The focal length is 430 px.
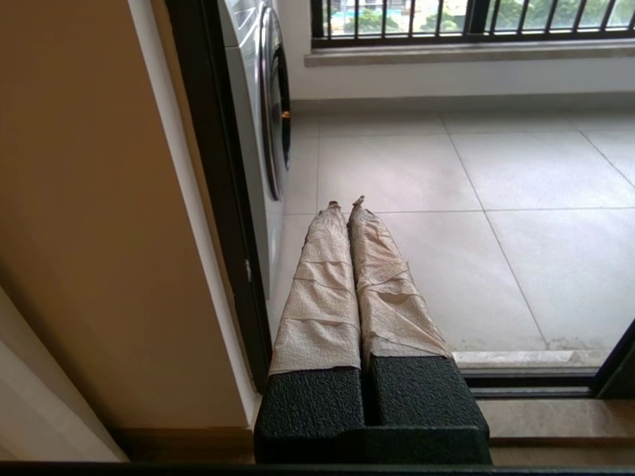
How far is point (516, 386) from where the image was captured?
40.40 inches

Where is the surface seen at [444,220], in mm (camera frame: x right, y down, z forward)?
(438, -61, 1530)

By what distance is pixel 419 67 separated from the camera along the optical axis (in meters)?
2.046

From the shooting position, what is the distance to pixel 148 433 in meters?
0.892

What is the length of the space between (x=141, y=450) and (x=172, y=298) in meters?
0.513

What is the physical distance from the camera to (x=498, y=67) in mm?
2038

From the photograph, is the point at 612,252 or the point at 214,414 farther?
the point at 612,252

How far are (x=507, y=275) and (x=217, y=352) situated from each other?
95.3cm

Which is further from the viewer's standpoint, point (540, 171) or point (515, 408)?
point (540, 171)

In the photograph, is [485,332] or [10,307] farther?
[485,332]

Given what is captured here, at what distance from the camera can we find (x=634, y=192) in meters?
1.619

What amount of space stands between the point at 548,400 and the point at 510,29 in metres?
1.772

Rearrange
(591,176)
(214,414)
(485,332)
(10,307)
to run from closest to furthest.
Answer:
(10,307) → (214,414) → (485,332) → (591,176)

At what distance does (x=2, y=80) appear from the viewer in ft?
1.367

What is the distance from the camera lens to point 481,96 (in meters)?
2.134

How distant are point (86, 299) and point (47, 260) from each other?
0.267 feet

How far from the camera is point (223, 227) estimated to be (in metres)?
0.642

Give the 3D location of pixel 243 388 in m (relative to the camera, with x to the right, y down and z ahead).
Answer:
(-0.140, 0.283, 0.809)

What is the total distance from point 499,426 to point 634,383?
313mm

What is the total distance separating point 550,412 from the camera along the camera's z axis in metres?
0.961

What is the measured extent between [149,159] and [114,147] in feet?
0.124

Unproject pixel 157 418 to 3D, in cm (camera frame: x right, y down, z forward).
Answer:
(-32.0, 35.9, 85.0)

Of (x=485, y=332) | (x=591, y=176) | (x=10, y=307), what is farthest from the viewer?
(x=591, y=176)
